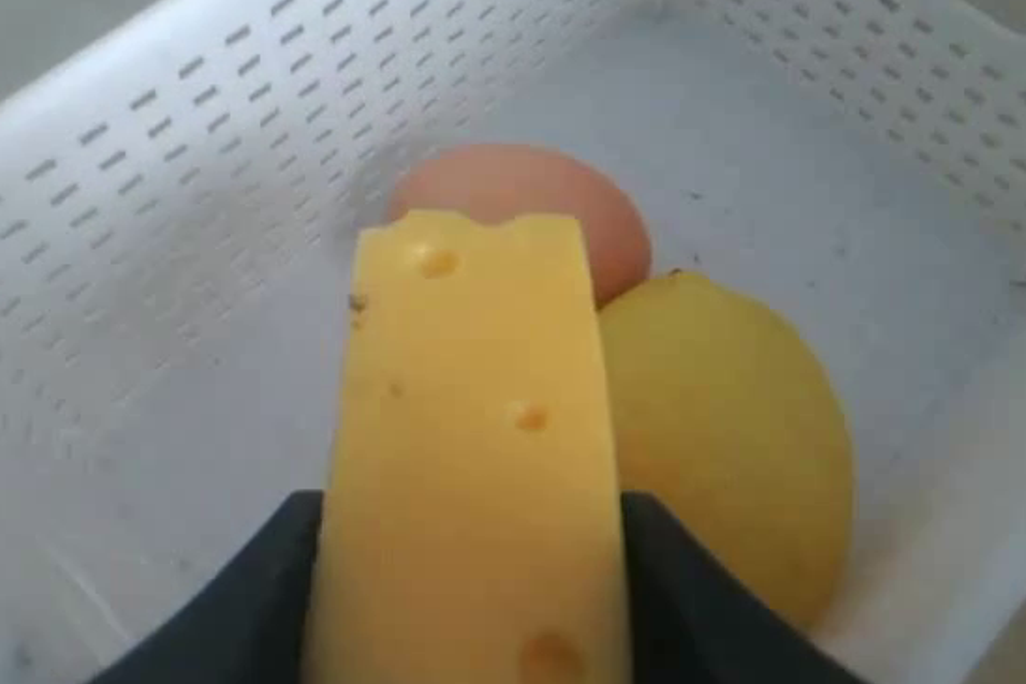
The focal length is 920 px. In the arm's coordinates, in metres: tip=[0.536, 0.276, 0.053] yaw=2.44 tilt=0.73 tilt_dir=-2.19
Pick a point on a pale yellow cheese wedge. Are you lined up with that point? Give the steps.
Pale yellow cheese wedge: pixel (472, 587)
Going straight down, the gripper lands at: (478, 561)
Offset right in the image ≈ 0.000 m
Offset up in the image ≈ -0.005 m
Image right, in the arm's axes = (cos(yaw), sin(yaw)) = (cos(2.44), sin(2.44)) = (-0.764, 0.645)
Image up, in the arm's axes = (-sin(yaw), cos(yaw)) = (-0.645, -0.764)
Move = offset right × image right + offset up × image up = 0.000 × (-0.764, 0.645) + (-0.005) × (-0.645, -0.764) = (0.003, 0.004) m
Goal = tip + move = (0.536, 0.276) + (0.003, 0.004) = (0.539, 0.280) m
Distance to move = √(0.003² + 0.004²) = 0.005 m
Lined up (within 0.02 m)? 0.005 < 0.02, so yes
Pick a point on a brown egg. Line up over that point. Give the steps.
Brown egg: pixel (493, 184)
Going straight down, the gripper lands at: (478, 561)
Offset right in the image ≈ 0.000 m
Offset up in the image ≈ 0.082 m
Image right, in the arm's axes = (cos(yaw), sin(yaw)) = (cos(2.44), sin(2.44)) = (-0.764, 0.645)
Image up, in the arm's axes = (-sin(yaw), cos(yaw)) = (-0.645, -0.764)
Move = offset right × image right + offset up × image up = 0.000 × (-0.764, 0.645) + 0.082 × (-0.645, -0.764) = (-0.053, -0.063) m
Goal = tip + move = (0.536, 0.276) + (-0.053, -0.063) = (0.483, 0.213) m
Distance to move = √((-0.053)² + (-0.063)²) = 0.082 m
Lined up before the move (within 0.02 m)? 0.082 ≥ 0.02, so no
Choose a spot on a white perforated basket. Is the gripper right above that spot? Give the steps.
White perforated basket: pixel (109, 268)
Going straight down, the gripper lands at: (478, 561)
Offset right in the image ≈ -0.073 m
Offset up in the image ≈ 0.056 m
Image right, in the arm's axes = (cos(yaw), sin(yaw)) = (cos(2.44), sin(2.44)) = (-0.764, 0.645)
Image up, in the arm's axes = (-sin(yaw), cos(yaw)) = (-0.645, -0.764)
Move = offset right × image right + offset up × image up = -0.073 × (-0.764, 0.645) + 0.056 × (-0.645, -0.764) = (0.020, -0.090) m
Goal = tip + move = (0.536, 0.276) + (0.020, -0.090) = (0.556, 0.186) m
Distance to move = √(0.020² + (-0.090)²) = 0.092 m
Lined up (within 0.02 m)? 0.092 ≥ 0.02, so no
